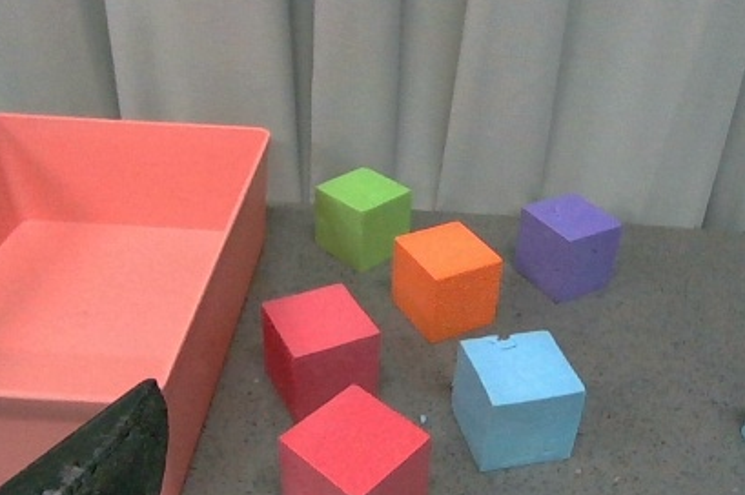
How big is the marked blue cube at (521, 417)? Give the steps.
Real size ~ 7.7 cm
Edge pixels: (511, 337), (527, 462)
Size in the image = sqrt((527 - 511)**2 + (462 - 337)**2) = 126 px
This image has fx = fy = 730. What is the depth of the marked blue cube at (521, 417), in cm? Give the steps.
Depth = focal length * real size / size in the image = 730 * 7.7 / 126 = 44.6 cm
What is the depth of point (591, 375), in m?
0.530
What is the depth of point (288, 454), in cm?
38.2
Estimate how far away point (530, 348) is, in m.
0.456
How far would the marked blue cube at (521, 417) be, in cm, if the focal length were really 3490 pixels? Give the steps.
Depth = focal length * real size / size in the image = 3490 * 7.7 / 126 = 213.3 cm
